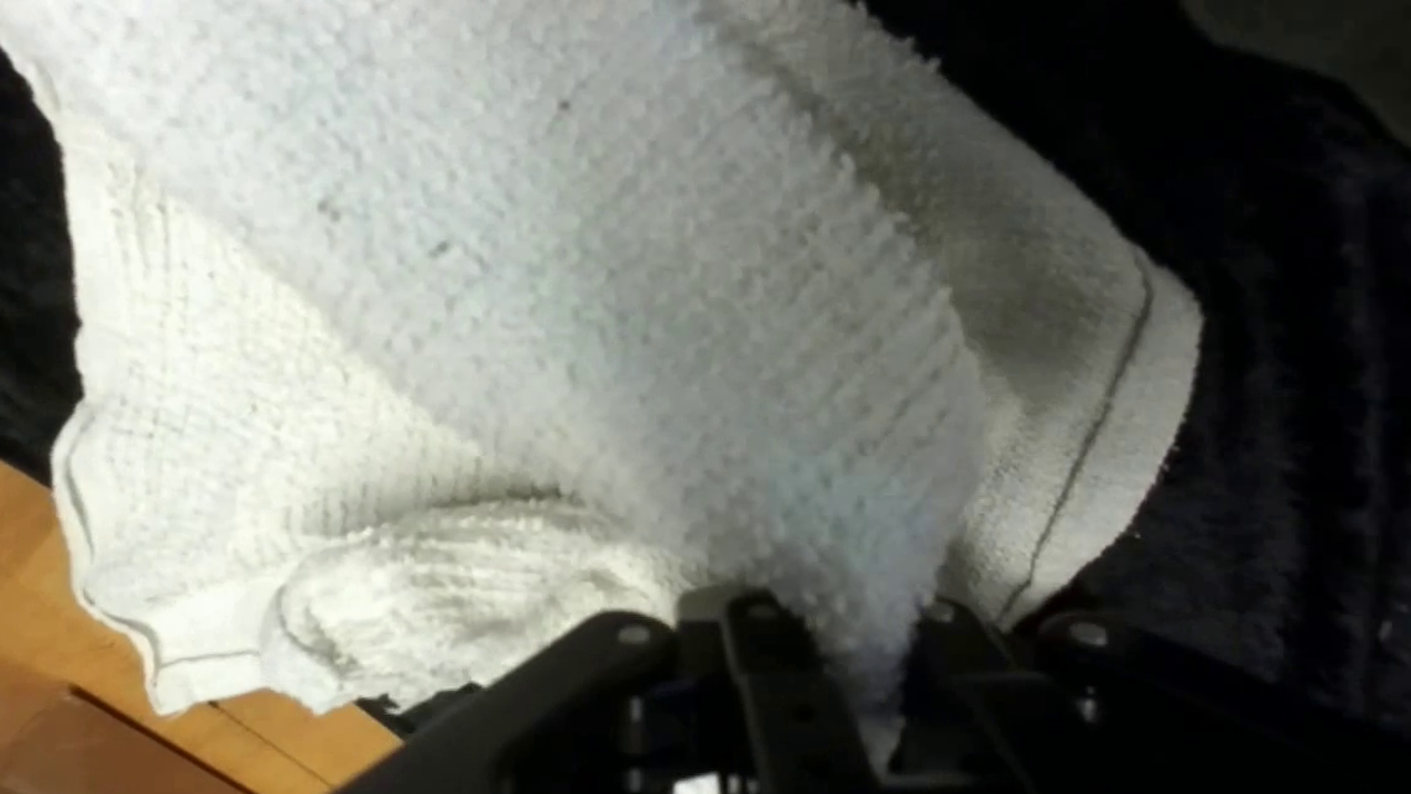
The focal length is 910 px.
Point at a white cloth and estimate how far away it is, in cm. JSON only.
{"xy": [527, 258], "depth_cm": 14.1}
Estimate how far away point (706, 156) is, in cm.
13.8
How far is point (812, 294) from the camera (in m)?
0.137
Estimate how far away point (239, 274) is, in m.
0.180
